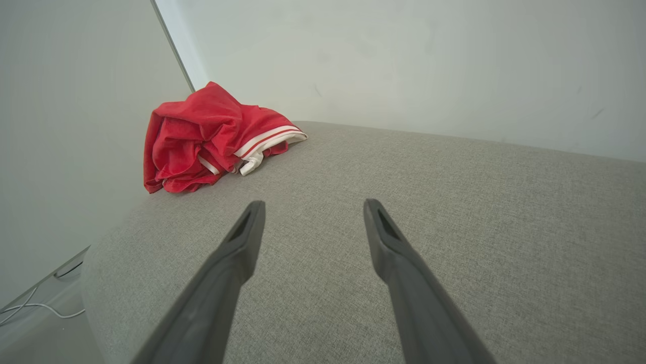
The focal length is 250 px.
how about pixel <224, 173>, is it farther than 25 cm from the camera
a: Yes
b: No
a
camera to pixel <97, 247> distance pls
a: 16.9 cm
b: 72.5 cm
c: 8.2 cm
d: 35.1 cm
d
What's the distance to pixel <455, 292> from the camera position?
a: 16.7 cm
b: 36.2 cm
a
